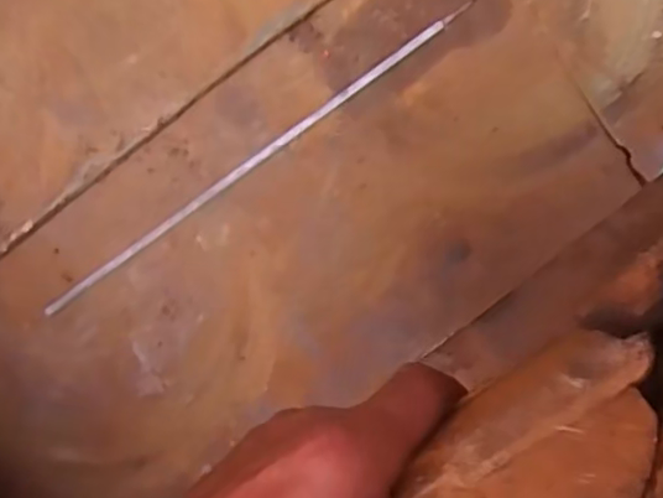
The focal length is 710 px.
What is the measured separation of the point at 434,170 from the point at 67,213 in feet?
0.804

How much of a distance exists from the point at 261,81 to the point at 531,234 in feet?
0.664

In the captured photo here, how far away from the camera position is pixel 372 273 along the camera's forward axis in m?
0.467

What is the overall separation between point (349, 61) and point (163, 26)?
0.122 meters

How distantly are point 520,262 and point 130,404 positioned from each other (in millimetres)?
274

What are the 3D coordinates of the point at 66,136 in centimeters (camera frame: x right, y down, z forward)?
(-17.2, -7.2, 46.9)

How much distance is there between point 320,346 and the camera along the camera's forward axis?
0.475 meters

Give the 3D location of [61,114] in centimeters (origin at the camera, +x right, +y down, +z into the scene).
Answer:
(-17.4, -8.6, 46.6)

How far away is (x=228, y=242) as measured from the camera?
47.8 centimetres

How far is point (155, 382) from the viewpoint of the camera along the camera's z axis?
47.6cm

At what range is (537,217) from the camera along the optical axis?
461mm

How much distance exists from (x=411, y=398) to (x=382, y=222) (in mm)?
243

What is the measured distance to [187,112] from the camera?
470 millimetres

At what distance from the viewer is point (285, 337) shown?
1.565 ft

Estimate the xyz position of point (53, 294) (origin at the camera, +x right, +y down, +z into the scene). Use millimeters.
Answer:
(-185, 30, 483)

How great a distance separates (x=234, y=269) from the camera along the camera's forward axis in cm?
47.7

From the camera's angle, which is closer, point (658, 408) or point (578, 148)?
point (658, 408)

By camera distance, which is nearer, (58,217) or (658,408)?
(658,408)

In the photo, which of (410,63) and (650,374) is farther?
(410,63)

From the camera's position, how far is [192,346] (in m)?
0.475

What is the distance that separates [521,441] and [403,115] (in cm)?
29.1
